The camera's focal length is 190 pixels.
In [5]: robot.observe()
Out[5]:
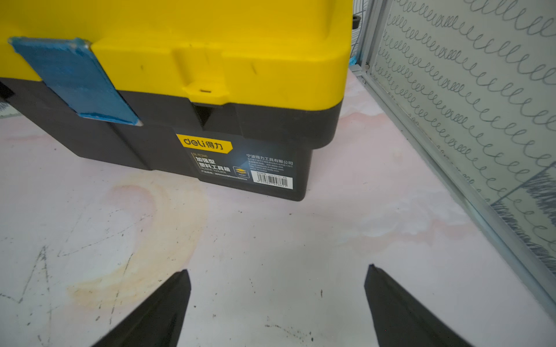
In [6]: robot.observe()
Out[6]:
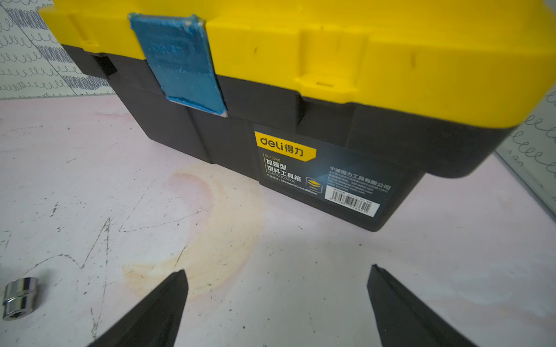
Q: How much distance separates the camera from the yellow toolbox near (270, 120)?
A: 12.7 cm
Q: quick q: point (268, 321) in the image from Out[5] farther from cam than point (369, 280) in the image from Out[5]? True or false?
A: true
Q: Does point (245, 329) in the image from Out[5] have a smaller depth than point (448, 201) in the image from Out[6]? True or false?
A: true
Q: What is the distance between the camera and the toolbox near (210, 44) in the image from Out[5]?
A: 10.3 cm
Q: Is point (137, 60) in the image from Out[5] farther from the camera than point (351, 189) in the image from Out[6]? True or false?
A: false
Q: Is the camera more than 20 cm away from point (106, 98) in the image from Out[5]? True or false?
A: false
